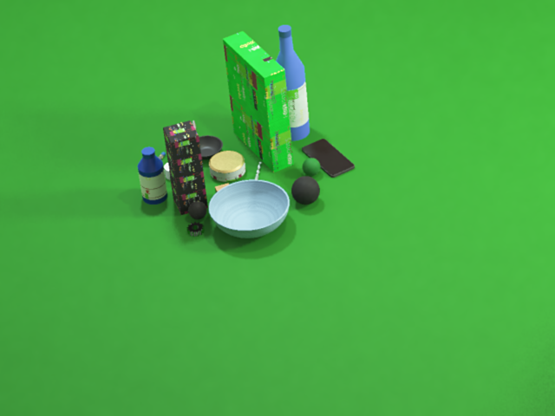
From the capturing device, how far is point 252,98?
450.9cm

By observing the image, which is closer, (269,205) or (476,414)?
(476,414)

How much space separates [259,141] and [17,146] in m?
0.620

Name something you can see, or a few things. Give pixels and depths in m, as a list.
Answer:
- bottle (294, 85): 4.563 m
- phone (328, 158): 4.583 m

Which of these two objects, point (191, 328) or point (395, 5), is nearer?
point (191, 328)

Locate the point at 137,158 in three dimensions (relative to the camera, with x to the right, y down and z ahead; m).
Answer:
(-0.340, -0.121, 4.658)

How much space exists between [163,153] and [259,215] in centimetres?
34.8

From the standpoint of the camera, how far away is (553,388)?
3925mm

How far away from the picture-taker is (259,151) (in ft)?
15.086

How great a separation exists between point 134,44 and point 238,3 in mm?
321

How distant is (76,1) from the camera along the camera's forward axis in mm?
5243

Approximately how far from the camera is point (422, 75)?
4834mm

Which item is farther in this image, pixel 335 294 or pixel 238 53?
pixel 238 53

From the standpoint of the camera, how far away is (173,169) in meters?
4.394

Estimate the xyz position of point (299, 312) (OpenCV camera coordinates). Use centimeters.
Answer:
(4.8, 22.7, 417.1)

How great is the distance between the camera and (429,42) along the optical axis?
494.7 cm

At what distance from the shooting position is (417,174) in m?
4.519

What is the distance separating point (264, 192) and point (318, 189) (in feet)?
0.415
